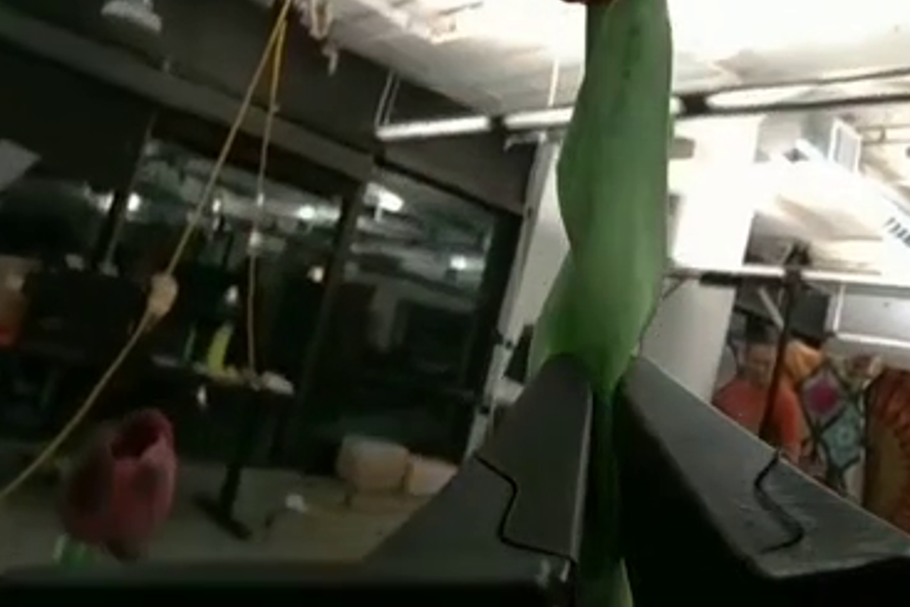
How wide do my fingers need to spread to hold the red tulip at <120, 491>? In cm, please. 3.1 cm, roughly.
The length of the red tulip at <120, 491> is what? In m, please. I make the red tulip at <120, 491> about 0.044 m.
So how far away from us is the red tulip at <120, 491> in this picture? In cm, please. It's roughly 25.2 cm from the lens.
